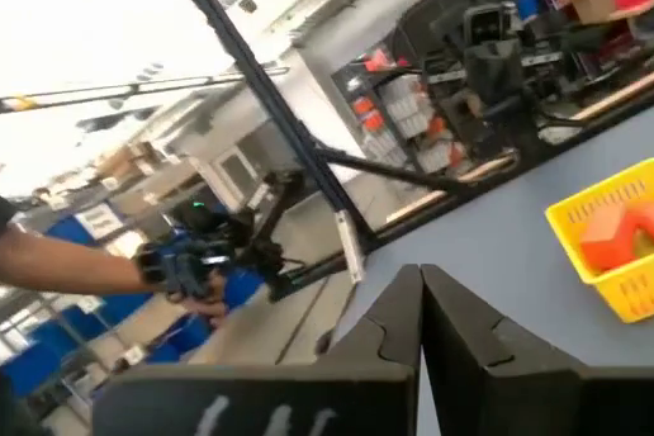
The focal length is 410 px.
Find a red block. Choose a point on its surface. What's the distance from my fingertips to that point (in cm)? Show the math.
Where the fingertips would meet: pixel (417, 280), depth ≈ 10.9 cm
Red block: pixel (606, 243), depth ≈ 33.6 cm
Ahead = object depth − fingertip depth = 33.6 − 10.9 = 22.7 cm
Right of the fingertips ≈ 17.8 cm
Down from the fingertips ≈ 0.9 cm
Distance = √(ahead² + right² + down²) = √(22.7² + 17.8² + 0.9²) = 28.9 cm
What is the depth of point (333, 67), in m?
4.592
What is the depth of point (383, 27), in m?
4.473
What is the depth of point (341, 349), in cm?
6.2
